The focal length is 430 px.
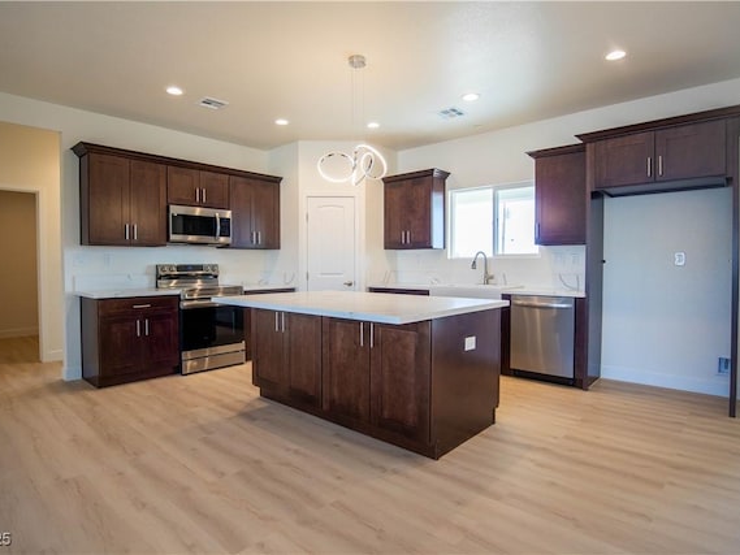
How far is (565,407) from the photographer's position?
3668 millimetres

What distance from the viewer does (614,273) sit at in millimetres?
4529

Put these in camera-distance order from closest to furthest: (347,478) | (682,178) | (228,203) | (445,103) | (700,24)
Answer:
(347,478), (700,24), (682,178), (445,103), (228,203)

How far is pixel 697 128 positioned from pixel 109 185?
5.35m

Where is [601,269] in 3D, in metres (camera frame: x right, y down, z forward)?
(2.36, -0.08, 4.54)

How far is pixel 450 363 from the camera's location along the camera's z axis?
110 inches

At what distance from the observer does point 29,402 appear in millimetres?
3641

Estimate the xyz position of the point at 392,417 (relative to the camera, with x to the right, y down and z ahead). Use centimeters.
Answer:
(14, 91, 282)

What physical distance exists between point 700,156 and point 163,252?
5.40m

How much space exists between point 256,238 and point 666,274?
4581 mm

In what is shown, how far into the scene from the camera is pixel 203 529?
1951 mm

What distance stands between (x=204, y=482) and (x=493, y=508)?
153 cm

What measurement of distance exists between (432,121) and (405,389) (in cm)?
334

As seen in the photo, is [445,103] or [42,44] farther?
[445,103]

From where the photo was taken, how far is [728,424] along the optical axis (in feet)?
10.8

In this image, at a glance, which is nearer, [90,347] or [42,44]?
[42,44]

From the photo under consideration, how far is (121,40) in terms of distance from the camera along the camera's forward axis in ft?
9.92

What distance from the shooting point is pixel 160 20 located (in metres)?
2.78

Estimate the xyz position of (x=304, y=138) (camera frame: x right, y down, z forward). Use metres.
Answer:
(-0.85, -1.80, 5.59)

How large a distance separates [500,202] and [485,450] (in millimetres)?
3380

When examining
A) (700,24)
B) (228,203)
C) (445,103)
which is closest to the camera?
(700,24)

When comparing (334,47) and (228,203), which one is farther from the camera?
(228,203)

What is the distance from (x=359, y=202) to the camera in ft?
18.9
